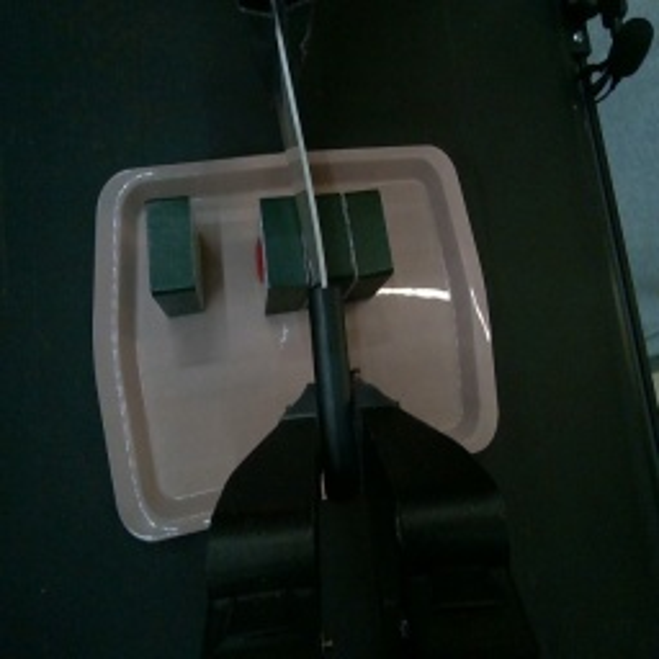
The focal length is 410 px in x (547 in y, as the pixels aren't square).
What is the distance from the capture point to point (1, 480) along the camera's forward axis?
0.186 metres

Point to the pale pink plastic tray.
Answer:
(155, 438)

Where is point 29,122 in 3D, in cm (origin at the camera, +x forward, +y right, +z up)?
(21.3, -16.0, 8.4)

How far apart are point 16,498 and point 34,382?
41mm

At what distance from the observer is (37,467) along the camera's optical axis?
0.190 meters

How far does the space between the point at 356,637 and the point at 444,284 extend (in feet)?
0.510

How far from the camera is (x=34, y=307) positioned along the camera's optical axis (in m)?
0.200

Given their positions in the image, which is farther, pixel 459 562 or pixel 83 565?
pixel 83 565

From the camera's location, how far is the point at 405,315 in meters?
0.238

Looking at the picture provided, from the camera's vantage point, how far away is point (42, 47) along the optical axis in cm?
22.1

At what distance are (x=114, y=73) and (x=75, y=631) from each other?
217mm

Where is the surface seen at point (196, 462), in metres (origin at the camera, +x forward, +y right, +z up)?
(0.202, -0.067, -0.049)

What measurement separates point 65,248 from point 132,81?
0.081m

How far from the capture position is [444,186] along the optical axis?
24.9cm

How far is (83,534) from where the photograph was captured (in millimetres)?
190

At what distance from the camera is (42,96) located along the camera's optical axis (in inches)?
8.51

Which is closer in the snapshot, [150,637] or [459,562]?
[459,562]

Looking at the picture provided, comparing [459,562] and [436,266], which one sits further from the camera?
[436,266]
